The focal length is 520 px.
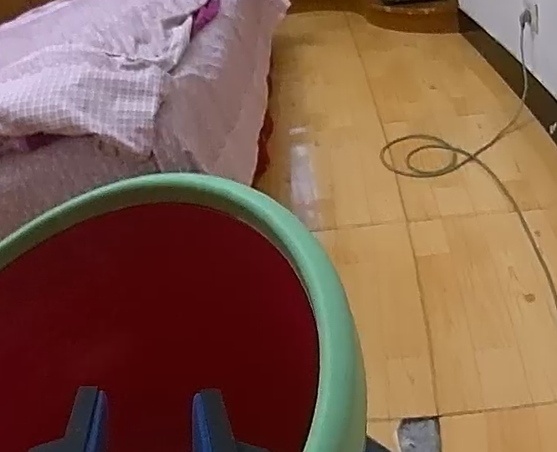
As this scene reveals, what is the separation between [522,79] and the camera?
1.49m

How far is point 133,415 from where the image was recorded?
286 millimetres

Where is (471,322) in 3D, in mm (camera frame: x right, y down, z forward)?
(360, 166, 892)

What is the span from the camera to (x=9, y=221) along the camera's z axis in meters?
0.74

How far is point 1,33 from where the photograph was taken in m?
1.79

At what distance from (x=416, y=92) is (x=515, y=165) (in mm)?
543

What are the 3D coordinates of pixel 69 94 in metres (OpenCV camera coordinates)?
(-0.286, -0.191, 0.673)

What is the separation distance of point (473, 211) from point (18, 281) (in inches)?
41.99

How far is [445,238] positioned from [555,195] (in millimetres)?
337

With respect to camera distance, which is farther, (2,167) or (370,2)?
(370,2)

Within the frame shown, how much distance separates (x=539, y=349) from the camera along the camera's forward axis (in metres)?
0.81

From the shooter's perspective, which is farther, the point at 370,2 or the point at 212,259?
the point at 370,2

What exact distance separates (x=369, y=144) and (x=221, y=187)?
128.6 centimetres

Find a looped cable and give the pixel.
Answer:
(426, 158)

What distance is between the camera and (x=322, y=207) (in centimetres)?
126.7

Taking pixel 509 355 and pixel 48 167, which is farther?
pixel 509 355

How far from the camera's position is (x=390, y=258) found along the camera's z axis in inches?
42.31

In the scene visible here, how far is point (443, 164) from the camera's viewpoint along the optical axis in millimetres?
1318
